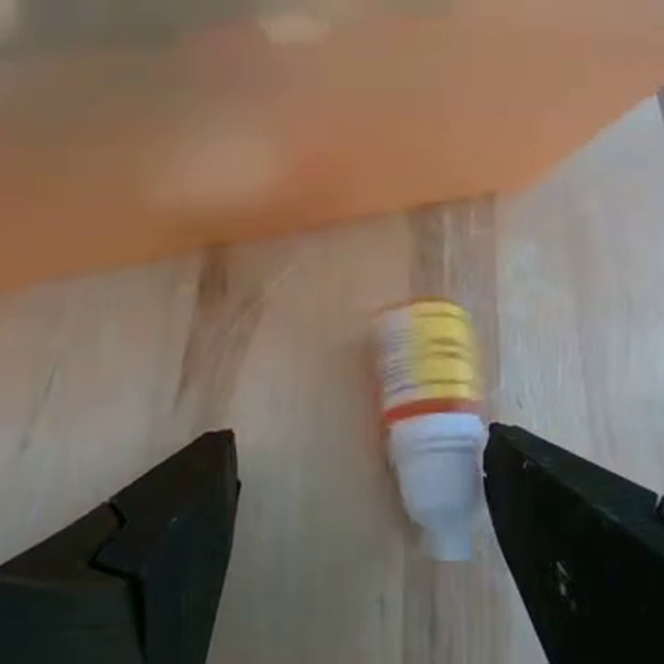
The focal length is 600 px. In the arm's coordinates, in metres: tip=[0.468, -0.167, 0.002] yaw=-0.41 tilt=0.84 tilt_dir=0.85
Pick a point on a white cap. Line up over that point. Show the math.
White cap: at (447, 508)
Going straight down, the gripper lands at: (339, 452)
Gap right in the picture ~ 0.015 m
Gap up in the picture ~ -0.011 m
Picture right, in the arm's axes = (cos(yaw), sin(yaw)) = (cos(-0.41), sin(-0.41)) = (0.917, -0.399)
Picture up, in the arm's axes = (-sin(yaw), cos(yaw)) = (0.399, 0.917)
Move = gap right * picture right + gap up * picture up = 0.015 * (0.917, -0.399) + (-0.011) * (0.399, 0.917) = (0.009, -0.016) m
Target = tip + move = (0.468, -0.167) + (0.009, -0.016) = (0.477, -0.183) m
Distance to move = sqrt(0.009**2 + (-0.016)**2) = 0.018 m
Lined up before moving (within 0.02 m)? 0.018 < 0.02, so yes
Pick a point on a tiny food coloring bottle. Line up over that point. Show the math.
Tiny food coloring bottle: at (430, 399)
Going straight down, the gripper lands at: (339, 452)
Gap right in the picture ~ 0.012 m
Gap up in the picture ~ 0.007 m
Picture right, in the arm's axes = (cos(yaw), sin(yaw)) = (cos(-0.41), sin(-0.41)) = (0.917, -0.399)
Picture up, in the arm's axes = (-sin(yaw), cos(yaw)) = (0.399, 0.917)
Move = gap right * picture right + gap up * picture up = 0.012 * (0.917, -0.399) + 0.007 * (0.399, 0.917) = (0.014, 0.002) m
Target = tip + move = (0.468, -0.167) + (0.014, 0.002) = (0.482, -0.165) m
Distance to move = sqrt(0.014**2 + 0.002**2) = 0.014 m
Lined up before moving (within 0.02 m)? 0.014 < 0.02, so yes
